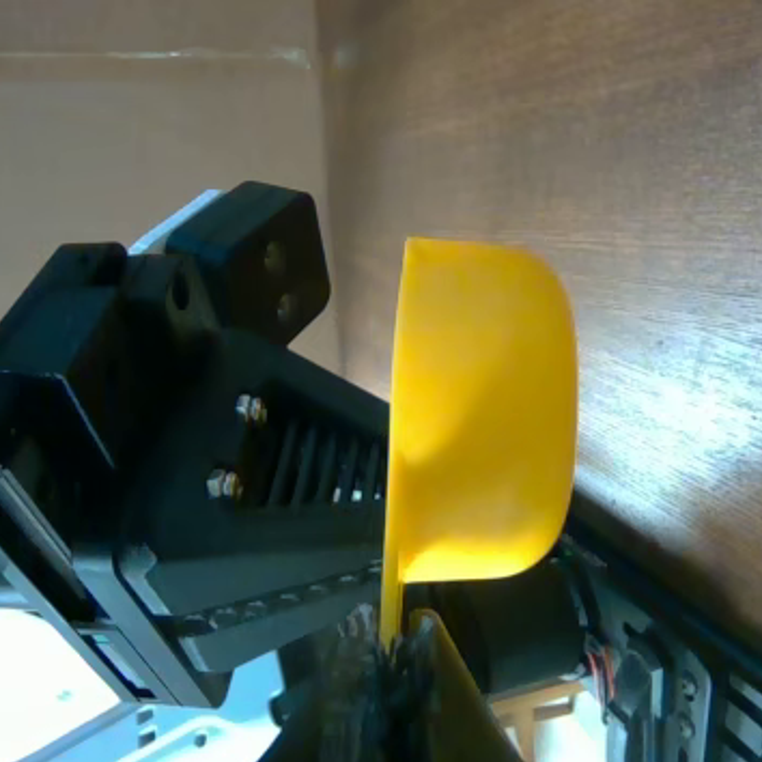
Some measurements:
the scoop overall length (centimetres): 5.3
